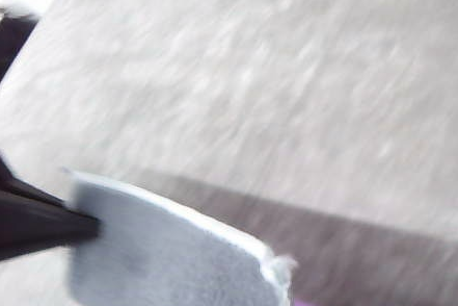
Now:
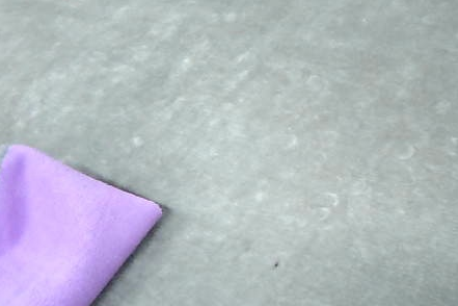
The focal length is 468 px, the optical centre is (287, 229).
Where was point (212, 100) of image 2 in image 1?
[279, 117]
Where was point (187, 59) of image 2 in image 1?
[246, 73]
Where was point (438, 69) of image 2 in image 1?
out of view
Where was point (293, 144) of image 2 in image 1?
[384, 151]
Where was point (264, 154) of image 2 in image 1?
[348, 175]
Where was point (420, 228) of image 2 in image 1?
out of view
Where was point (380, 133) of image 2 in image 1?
out of view
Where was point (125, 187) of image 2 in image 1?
hidden
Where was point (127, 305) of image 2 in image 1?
out of view
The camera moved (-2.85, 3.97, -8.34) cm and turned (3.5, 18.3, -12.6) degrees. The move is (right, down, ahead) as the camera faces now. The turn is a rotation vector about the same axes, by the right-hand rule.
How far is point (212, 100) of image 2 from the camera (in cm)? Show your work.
Same point in image 1: (279, 117)
Lens distortion: small
Without the rotation = (279, 117) rotated by (-3.5, -18.3, 12.6) degrees = (149, 126)
Shift in x = 149 − 212 = -63 px
Pixels from centre = 149 − 287 = -138 px
Depth = (focal length × move right − pixels from centre × move ahead) ÷ shift = (468 × (-2.85) − (-138) × (-8.34)) ÷ (-63) = (-1333.8 − 1150.92) ÷ (-63) = -2484.72 ÷ (-63) = 39.4 cm
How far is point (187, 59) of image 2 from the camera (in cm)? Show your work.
Same point in image 1: (246, 73)
Lens distortion: small
Without the rotation = (246, 73) rotated by (-3.5, -18.3, 12.6) degrees = (124, 72)
Shift in x = 124 − 187 = -63 px
Pixels from centre = 124 − 287 = -163 px
Depth = (focal length × move right − pixels from centre × move ahead) ÷ shift = (468 × (-2.85) − (-163) × (-8.34)) ÷ (-63) = (-1333.8 − 1359.42) ÷ (-63) = -2693.22 ÷ (-63) = 42.7 cm
